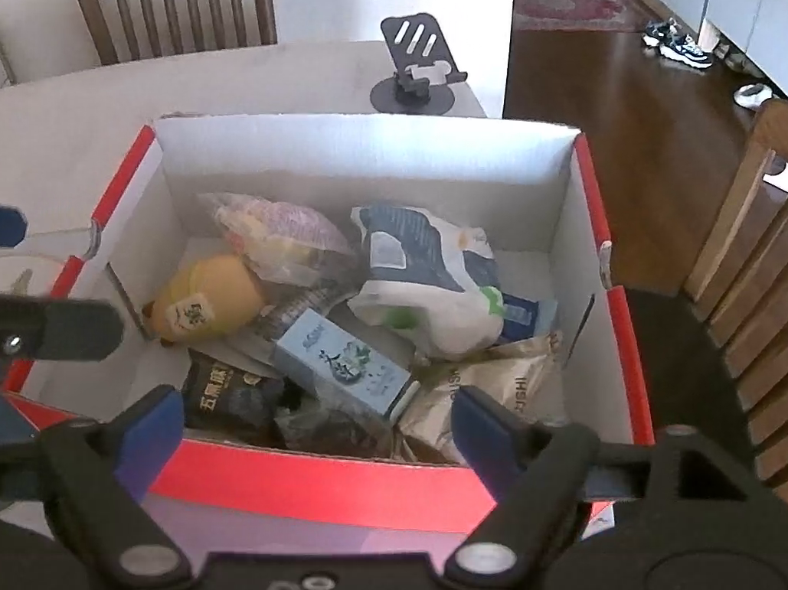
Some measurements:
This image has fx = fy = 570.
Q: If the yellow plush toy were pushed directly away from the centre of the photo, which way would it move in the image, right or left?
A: left
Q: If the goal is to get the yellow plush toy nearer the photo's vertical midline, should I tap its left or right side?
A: left
